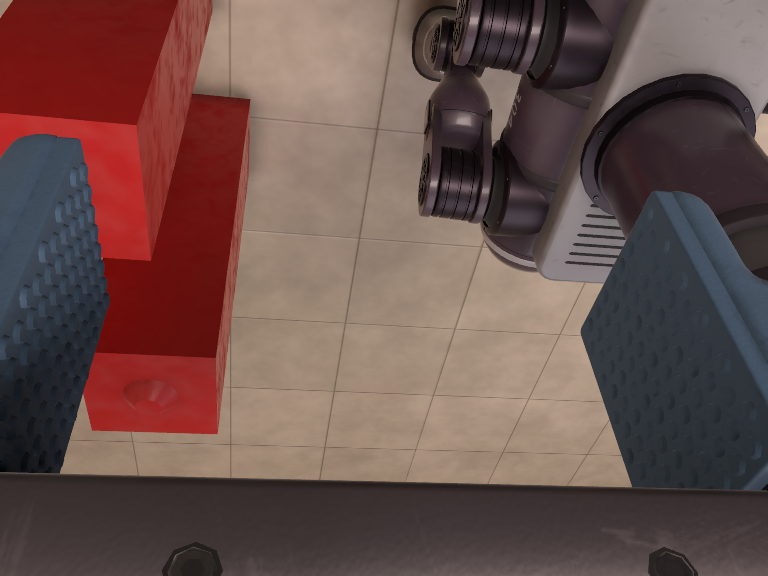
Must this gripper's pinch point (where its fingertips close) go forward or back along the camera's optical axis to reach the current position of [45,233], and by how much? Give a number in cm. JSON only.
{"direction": "back", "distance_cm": 3.4}

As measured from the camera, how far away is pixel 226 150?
4.192 feet

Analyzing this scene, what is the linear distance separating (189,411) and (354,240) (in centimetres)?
75.5

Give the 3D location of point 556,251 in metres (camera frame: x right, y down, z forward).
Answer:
(0.226, -0.048, 0.932)

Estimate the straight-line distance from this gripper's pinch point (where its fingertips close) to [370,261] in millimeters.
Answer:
1611

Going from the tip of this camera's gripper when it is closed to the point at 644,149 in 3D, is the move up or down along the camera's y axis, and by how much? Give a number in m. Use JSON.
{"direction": "up", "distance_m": 0.136}

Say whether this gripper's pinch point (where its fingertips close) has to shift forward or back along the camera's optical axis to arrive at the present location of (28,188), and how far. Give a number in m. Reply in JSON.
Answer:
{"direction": "back", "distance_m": 0.032}

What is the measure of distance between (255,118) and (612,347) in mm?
1387

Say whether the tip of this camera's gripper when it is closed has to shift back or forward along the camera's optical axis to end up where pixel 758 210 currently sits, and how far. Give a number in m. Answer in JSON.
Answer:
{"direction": "forward", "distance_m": 0.493}

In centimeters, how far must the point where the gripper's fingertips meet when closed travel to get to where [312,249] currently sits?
158.2

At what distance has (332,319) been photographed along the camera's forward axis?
188.0 cm

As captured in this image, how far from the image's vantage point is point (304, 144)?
149.3 cm

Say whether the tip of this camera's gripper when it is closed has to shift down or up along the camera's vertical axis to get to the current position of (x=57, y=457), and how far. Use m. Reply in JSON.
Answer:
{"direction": "down", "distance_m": 0.033}

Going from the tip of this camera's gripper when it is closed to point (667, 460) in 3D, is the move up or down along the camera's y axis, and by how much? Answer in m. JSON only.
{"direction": "down", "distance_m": 0.035}

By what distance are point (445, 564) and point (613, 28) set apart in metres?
0.80

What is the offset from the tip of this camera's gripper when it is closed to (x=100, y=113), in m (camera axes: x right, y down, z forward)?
(-0.274, -0.163, 0.566)

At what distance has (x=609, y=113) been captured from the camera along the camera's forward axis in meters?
0.78

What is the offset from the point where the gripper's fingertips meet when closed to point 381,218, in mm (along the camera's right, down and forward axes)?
(-3, -153, 1516)

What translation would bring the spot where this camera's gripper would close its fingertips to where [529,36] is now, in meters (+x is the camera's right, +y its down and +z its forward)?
(0.160, -0.264, 0.639)

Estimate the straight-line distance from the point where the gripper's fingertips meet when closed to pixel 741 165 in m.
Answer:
0.65
